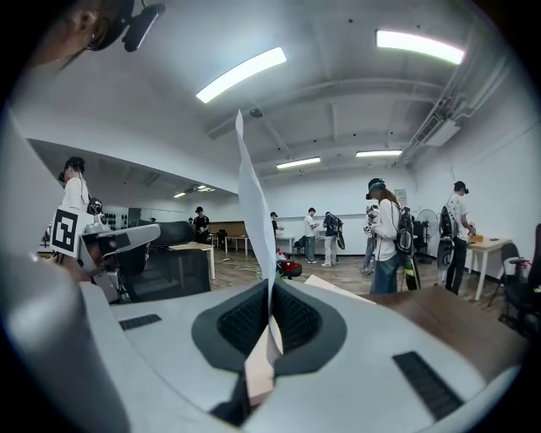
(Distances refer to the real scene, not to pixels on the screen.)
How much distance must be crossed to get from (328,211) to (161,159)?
4.687 metres

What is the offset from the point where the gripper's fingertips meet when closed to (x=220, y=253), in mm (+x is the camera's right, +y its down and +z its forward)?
(-2307, 1499, 5039)

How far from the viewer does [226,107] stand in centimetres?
210.3

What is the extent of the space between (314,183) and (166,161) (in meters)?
4.268

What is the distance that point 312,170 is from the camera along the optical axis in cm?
410.1

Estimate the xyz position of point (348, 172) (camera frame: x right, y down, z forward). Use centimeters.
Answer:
(253.3, -150.6, 385.3)

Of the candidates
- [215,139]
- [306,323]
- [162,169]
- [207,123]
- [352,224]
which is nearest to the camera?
[306,323]

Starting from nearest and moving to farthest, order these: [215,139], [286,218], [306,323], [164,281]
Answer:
[306,323]
[164,281]
[215,139]
[286,218]

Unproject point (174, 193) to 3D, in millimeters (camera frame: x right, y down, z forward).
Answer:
(-5252, -1269, 5691)

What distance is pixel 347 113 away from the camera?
2.079 m

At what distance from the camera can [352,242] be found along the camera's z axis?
3848 millimetres

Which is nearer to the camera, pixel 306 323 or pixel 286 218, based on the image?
pixel 306 323

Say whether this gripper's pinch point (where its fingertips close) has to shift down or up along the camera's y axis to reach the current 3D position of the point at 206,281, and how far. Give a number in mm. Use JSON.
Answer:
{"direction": "down", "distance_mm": 360}

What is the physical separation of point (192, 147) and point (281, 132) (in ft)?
7.047

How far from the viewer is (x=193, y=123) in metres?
2.253

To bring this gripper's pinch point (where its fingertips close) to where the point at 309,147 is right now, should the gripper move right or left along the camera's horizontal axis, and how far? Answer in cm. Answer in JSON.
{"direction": "right", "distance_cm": 101.2}

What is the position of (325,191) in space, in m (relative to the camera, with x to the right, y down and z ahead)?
(1.799, -0.893, 4.210)

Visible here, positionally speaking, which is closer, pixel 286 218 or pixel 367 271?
pixel 367 271

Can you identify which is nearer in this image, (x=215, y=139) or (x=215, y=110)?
(x=215, y=110)

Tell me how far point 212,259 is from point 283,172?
361.1 centimetres

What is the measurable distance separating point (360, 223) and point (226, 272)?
430.8 cm

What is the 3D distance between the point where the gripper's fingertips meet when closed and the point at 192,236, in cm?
77.9

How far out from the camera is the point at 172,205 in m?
5.653

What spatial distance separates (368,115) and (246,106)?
104.93 inches

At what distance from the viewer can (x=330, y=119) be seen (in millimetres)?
2346

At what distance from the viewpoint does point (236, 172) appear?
3.676m

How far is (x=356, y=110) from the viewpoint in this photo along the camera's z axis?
1939 mm
